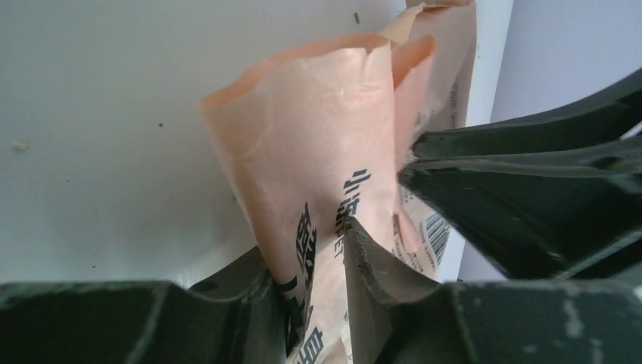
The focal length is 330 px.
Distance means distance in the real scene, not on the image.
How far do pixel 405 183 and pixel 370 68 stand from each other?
0.260ft

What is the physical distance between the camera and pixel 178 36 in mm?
105

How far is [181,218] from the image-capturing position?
0.121 meters

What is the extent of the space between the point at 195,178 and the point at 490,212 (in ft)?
0.425

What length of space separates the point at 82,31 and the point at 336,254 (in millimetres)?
114

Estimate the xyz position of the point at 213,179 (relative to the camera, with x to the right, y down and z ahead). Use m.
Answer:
(-0.044, -0.002, 0.129)

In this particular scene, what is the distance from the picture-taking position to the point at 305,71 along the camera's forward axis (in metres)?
0.082

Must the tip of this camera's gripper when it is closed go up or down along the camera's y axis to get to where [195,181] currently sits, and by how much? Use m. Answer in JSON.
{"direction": "up", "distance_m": 0.018}

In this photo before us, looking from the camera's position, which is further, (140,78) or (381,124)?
(381,124)

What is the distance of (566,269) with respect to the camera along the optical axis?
13.4cm

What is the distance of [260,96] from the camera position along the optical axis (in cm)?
7.3

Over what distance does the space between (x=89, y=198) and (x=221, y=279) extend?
0.166 feet

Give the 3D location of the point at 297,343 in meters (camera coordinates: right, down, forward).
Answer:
(-0.009, 0.059, 0.119)

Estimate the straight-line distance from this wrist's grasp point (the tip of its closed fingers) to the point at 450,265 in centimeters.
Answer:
56.5

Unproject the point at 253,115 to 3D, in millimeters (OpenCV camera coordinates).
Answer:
(-15, -15, 73)

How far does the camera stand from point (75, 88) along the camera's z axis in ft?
0.282

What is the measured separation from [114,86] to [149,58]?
14 millimetres

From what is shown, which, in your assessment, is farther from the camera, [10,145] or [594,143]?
[594,143]

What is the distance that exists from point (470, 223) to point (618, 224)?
0.177 ft

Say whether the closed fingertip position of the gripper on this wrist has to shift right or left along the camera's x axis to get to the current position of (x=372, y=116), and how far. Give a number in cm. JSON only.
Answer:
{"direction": "right", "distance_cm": 1.9}

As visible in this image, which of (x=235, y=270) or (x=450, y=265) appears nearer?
(x=235, y=270)

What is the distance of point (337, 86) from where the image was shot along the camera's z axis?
93mm

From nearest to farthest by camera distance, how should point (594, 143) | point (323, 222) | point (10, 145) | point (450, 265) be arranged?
point (10, 145) → point (323, 222) → point (594, 143) → point (450, 265)

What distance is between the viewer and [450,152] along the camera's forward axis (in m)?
0.184

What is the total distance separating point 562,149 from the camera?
0.163 metres

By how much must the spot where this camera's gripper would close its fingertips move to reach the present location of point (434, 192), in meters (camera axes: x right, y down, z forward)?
(0.057, -0.013, 0.012)

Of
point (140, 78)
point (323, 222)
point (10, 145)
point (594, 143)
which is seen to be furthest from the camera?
point (594, 143)
